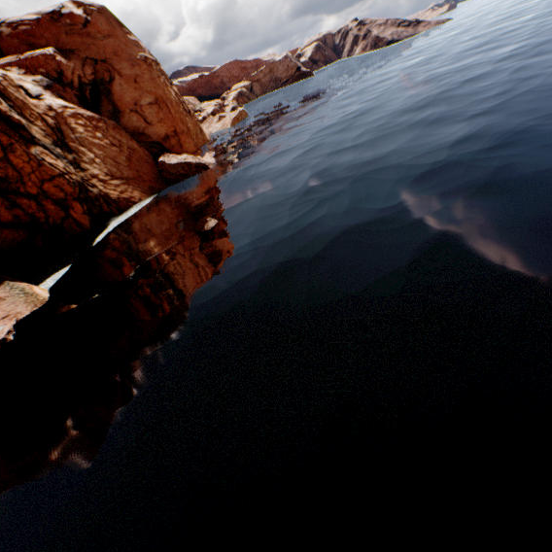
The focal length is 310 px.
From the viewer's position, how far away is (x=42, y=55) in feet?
110

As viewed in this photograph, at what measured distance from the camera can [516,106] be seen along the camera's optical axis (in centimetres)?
2043

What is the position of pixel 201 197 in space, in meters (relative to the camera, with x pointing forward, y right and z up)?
(27.35, -6.33, 6.67)

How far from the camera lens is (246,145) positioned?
4055cm

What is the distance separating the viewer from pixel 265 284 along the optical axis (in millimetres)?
13056

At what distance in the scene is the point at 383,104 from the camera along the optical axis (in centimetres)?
3397

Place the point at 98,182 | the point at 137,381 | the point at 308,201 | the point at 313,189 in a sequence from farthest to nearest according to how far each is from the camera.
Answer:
the point at 98,182 > the point at 313,189 > the point at 308,201 > the point at 137,381

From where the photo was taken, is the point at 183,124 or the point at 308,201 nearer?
the point at 308,201

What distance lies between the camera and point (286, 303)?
1158cm

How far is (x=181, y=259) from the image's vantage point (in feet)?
59.2

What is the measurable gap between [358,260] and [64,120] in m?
33.0

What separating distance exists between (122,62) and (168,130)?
8649 millimetres

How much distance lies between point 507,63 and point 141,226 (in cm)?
3826

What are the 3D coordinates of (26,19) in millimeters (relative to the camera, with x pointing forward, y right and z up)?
(35925, -26793, 27530)

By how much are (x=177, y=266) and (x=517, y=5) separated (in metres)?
107

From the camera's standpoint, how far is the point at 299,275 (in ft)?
42.0

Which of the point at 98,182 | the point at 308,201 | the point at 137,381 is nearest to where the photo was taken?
the point at 137,381

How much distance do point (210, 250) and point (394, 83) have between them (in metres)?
40.1

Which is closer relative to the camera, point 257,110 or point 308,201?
point 308,201

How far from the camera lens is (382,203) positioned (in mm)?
15500

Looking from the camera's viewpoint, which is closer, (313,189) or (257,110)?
(313,189)

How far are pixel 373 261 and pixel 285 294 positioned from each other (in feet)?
12.0

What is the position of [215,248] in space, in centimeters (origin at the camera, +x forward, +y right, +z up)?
(1782, -340, 153)
